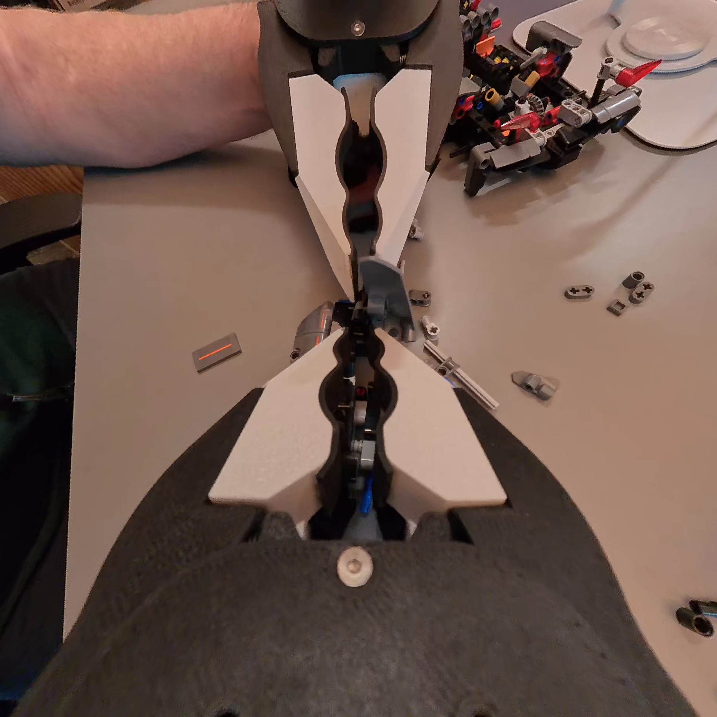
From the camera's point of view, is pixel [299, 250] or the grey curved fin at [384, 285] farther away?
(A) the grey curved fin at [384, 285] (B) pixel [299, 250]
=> (B) pixel [299, 250]
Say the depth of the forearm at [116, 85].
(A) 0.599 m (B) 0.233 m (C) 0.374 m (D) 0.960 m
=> (B) 0.233 m
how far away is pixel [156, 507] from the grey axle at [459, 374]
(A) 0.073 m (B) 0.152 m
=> (B) 0.152 m
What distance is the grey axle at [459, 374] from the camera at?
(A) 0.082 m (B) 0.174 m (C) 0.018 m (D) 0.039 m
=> (B) 0.174 m
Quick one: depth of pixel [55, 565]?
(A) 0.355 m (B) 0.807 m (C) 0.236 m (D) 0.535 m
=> (C) 0.236 m
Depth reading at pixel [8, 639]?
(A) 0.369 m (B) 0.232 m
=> (B) 0.232 m
